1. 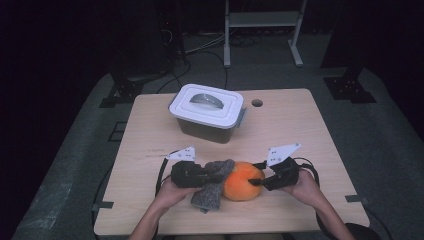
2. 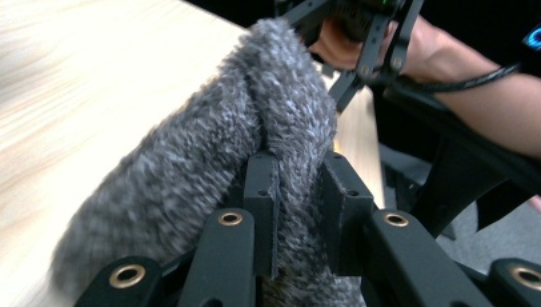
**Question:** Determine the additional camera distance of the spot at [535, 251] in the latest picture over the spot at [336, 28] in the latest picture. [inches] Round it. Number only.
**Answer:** 50

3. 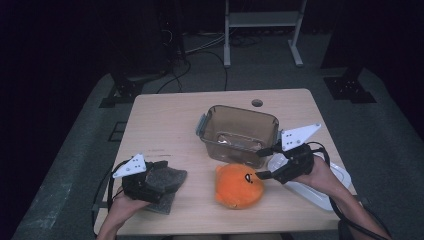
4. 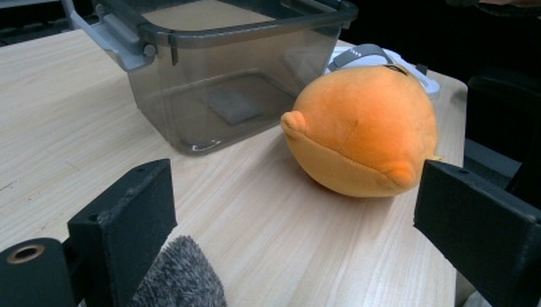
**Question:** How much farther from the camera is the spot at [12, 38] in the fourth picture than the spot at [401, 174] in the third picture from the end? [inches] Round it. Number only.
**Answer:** 9

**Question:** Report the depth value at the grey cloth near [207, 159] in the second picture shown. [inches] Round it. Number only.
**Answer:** 4

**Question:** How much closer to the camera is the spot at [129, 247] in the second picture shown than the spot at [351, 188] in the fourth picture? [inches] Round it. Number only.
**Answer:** 6

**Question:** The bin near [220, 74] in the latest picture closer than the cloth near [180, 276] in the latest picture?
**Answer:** No.

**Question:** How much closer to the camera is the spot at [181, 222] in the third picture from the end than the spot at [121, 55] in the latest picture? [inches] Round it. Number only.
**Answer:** 4

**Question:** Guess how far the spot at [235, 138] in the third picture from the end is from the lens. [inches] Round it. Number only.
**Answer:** 4

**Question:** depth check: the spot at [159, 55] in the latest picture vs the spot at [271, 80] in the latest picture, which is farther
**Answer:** spot at [271, 80] in the latest picture

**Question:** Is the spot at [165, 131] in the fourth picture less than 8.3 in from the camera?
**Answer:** No.

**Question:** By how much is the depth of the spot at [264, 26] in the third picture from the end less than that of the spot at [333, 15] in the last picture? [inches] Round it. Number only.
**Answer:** 7

